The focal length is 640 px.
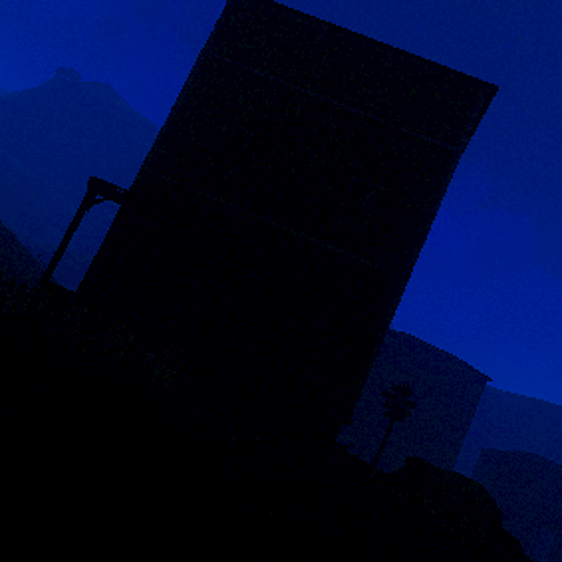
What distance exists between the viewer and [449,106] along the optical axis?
18.1m

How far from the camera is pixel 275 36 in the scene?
1889 centimetres

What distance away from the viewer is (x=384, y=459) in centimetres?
4265

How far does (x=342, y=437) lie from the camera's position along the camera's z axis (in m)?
42.6

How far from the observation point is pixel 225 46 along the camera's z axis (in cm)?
1888

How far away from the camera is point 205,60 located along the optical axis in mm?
18803

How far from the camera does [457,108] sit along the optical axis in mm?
18098
